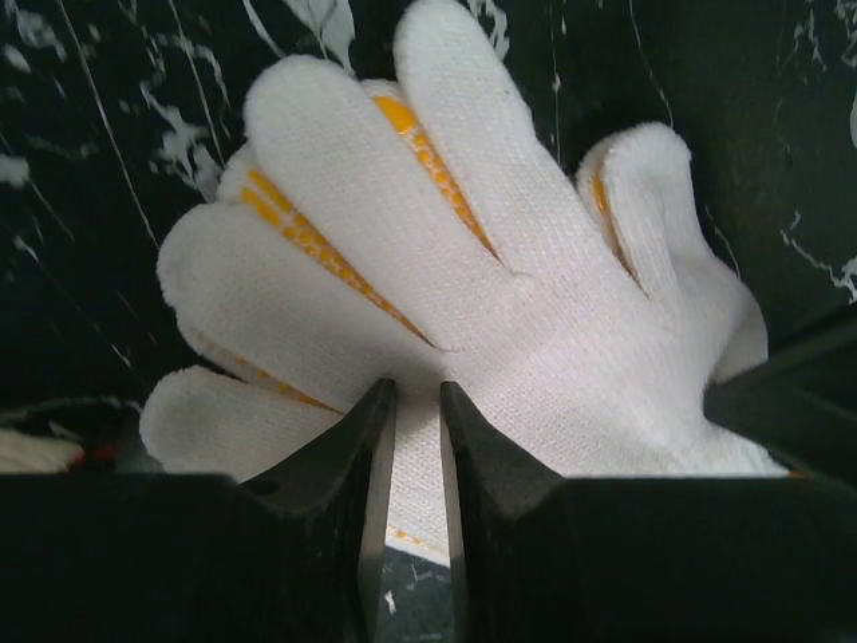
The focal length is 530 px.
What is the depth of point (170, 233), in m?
0.126
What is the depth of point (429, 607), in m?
0.186
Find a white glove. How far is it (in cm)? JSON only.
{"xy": [587, 358], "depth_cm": 15.9}
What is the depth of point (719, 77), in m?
0.166
